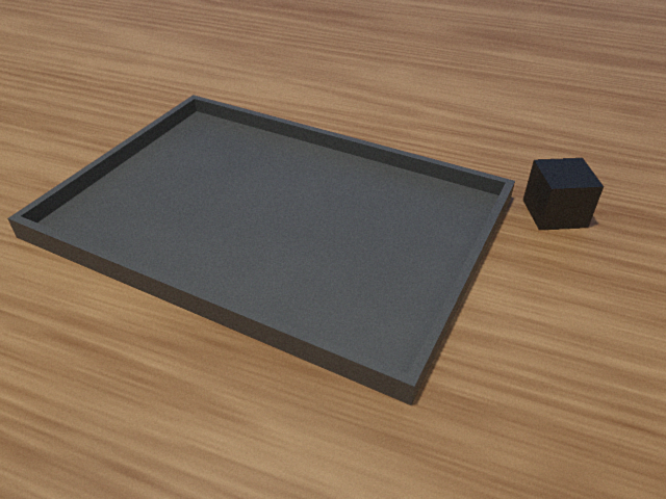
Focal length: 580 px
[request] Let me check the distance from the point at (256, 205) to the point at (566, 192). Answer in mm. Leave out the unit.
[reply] 142
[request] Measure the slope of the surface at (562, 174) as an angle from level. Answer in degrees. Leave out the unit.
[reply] 0
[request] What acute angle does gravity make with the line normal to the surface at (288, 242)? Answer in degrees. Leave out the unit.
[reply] 0
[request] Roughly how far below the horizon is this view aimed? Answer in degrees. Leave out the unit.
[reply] 42
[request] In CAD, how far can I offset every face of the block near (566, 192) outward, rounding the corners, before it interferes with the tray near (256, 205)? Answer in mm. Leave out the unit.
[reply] 6
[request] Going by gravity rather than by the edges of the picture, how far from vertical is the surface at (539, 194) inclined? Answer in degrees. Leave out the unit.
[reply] 0
